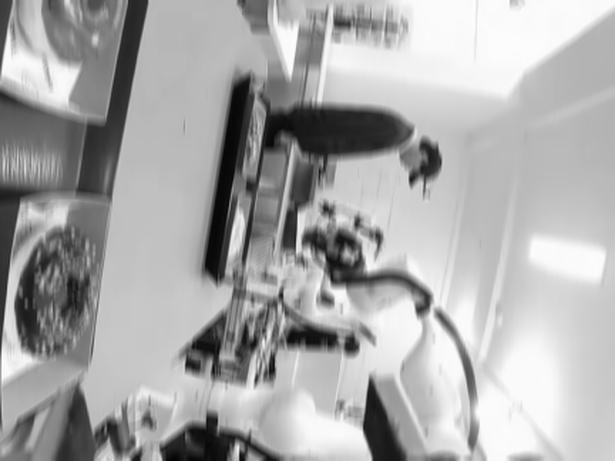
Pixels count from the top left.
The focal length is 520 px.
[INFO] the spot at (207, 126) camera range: 0.7 meters
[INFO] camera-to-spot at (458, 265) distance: 4.9 meters
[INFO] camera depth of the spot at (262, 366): 2.8 meters
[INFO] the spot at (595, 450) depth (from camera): 2.3 meters
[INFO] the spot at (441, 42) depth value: 4.7 meters
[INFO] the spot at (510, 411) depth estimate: 3.3 meters
